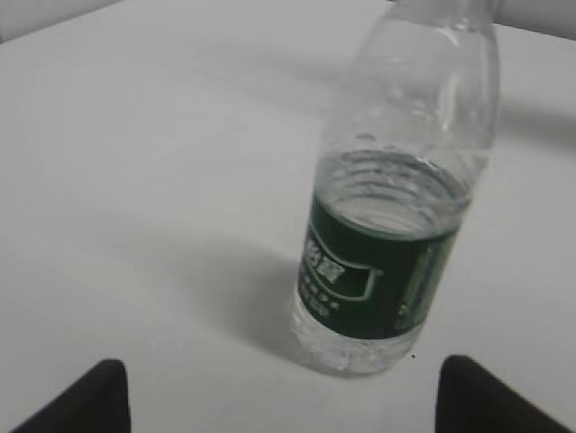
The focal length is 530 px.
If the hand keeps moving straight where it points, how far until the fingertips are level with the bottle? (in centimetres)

6.4 cm.

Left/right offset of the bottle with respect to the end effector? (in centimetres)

3.3 cm right.

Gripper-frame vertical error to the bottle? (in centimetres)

1.7 cm up.

